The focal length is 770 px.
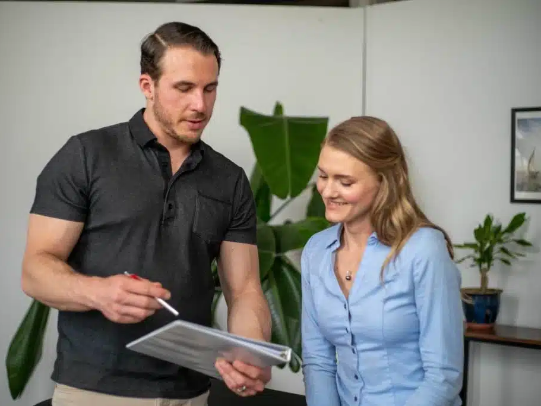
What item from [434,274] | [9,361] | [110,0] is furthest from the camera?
[110,0]

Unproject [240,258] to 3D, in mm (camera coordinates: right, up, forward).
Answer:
(-80, -150, 2073)

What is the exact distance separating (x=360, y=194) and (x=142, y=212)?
54 centimetres

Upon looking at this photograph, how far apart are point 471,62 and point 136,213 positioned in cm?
310

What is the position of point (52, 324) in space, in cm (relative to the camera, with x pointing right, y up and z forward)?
(-124, -70, 436)

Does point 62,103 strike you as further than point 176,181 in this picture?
Yes

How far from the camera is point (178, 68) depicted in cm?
195

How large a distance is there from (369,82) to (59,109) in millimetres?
1864

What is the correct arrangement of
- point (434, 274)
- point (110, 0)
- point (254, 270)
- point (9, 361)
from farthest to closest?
point (110, 0) → point (9, 361) → point (254, 270) → point (434, 274)

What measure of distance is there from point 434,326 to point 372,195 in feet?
1.12

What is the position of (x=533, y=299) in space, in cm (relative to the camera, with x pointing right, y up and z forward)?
(148, -54, 433)

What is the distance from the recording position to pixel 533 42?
4.30m

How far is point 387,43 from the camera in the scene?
4.68 meters

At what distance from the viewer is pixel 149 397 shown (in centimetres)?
184

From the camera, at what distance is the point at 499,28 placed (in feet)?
14.4

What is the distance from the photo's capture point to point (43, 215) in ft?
6.06

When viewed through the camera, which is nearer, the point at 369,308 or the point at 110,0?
the point at 369,308

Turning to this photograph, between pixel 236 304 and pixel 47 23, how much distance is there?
287 centimetres

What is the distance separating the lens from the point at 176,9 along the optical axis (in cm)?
448

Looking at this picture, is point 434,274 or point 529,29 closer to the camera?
point 434,274

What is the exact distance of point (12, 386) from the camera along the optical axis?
3932mm

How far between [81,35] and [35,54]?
281 millimetres

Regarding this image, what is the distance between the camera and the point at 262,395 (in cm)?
409
